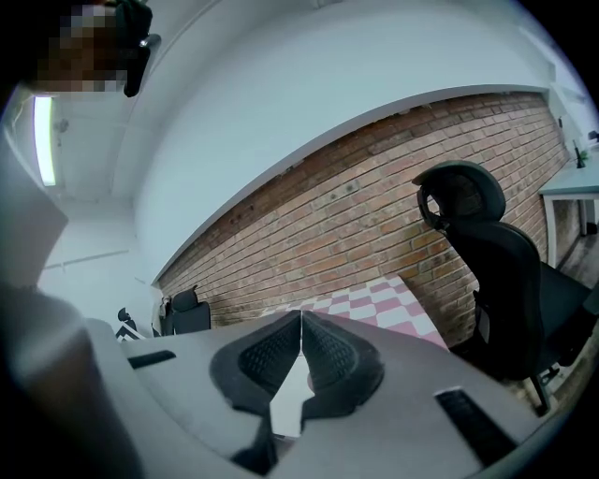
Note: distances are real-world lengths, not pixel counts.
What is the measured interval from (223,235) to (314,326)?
1.02 m

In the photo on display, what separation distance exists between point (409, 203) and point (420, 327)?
50.6cm

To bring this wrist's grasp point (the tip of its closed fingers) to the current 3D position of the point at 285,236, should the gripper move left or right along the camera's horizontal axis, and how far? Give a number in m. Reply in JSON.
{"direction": "left", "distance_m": 0.071}

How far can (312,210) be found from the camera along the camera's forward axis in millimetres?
692

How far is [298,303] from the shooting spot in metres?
0.76

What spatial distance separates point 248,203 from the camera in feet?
2.70

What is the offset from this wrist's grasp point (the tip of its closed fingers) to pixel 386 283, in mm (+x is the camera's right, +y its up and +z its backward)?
(376, -134, -437)

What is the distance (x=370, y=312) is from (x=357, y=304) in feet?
0.27

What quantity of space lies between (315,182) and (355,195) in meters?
0.20

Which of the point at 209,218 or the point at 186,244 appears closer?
the point at 209,218

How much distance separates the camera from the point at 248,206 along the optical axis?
0.82 m

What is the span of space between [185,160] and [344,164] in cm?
115.7

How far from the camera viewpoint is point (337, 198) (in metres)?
0.64

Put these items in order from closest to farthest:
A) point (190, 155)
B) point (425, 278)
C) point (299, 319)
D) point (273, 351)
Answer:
point (273, 351), point (299, 319), point (425, 278), point (190, 155)

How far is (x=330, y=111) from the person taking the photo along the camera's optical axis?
46.9cm

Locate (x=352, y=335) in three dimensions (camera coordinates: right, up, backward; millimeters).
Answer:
(28, -53, -67)

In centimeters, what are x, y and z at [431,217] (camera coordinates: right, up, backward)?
(37.4, 6.4, -31.6)

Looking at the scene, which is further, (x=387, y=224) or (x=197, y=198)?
(x=197, y=198)

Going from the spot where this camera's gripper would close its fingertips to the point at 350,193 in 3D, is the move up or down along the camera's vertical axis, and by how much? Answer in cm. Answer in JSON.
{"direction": "up", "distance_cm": 26.8}

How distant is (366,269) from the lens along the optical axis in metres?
0.63

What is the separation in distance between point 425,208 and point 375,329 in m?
0.42

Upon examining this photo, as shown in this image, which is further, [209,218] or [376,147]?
[209,218]

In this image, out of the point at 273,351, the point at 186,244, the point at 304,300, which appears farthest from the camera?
the point at 186,244

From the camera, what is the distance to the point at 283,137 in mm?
557

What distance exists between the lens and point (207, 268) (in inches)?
42.04

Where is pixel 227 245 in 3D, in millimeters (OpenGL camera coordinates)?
(-510, -41, -932)

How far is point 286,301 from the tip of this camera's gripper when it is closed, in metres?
0.78
